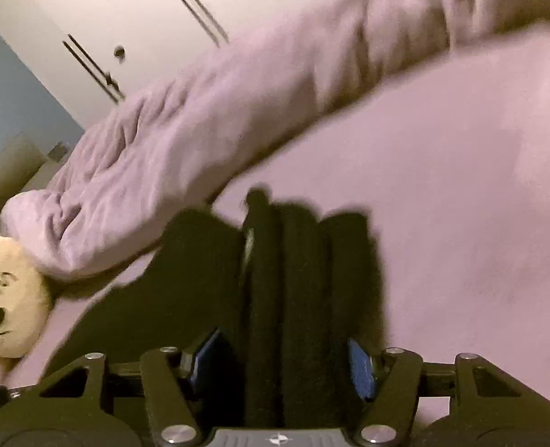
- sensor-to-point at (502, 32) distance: 30.6 cm
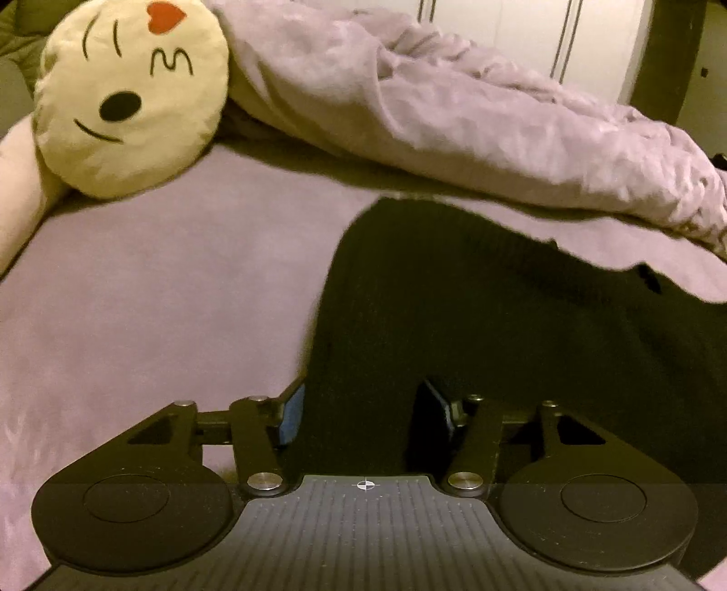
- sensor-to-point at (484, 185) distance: 34.2 cm
